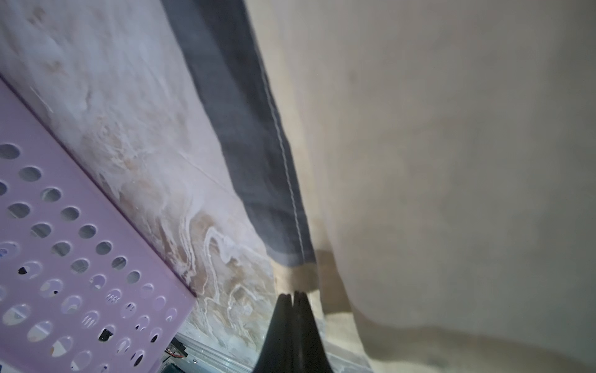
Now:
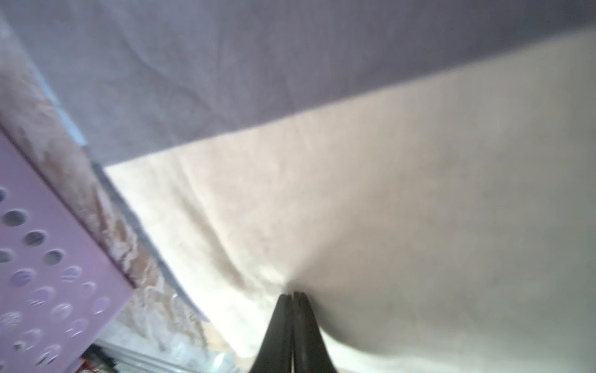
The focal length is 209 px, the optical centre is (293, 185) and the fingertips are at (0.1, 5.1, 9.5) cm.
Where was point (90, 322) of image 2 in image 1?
[164, 329]
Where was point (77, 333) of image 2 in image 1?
[156, 338]
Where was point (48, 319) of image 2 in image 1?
[135, 328]
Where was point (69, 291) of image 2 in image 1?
[147, 304]
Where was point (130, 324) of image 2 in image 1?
[194, 322]
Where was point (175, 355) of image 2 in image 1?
[231, 350]
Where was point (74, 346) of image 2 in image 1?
[156, 347]
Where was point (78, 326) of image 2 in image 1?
[156, 333]
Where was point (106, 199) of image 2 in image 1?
[168, 230]
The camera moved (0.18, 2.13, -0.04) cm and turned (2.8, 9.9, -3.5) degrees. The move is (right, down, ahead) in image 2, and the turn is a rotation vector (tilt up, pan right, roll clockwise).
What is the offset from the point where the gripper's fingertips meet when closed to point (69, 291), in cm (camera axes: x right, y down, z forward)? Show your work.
Same point in image 1: (147, 304)
Lens distortion: small, but non-square pixels can throw off triangulation
Estimated depth ≈ 13.9 cm
Right of the camera ≈ -15.0 cm
Down from the camera ≈ 6.5 cm
From the fingertips = (right, down, depth) - fingertips = (-15.0, 6.5, 13.9) - (0.1, 5.1, 9.5) = (-15.1, 1.4, 4.4) cm
Between the fingers? no
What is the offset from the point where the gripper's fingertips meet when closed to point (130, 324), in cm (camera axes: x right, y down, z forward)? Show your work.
Same point in image 1: (194, 322)
Lens distortion: small, but non-square pixels can throw off triangulation
Estimated depth ≈ 22.9 cm
Right of the camera ≈ -17.9 cm
Down from the camera ≈ 14.2 cm
From the fingertips = (right, down, depth) - fingertips = (-17.9, 14.2, 22.9) - (0.1, 5.1, 9.5) = (-18.0, 9.1, 13.4) cm
Between the fingers? no
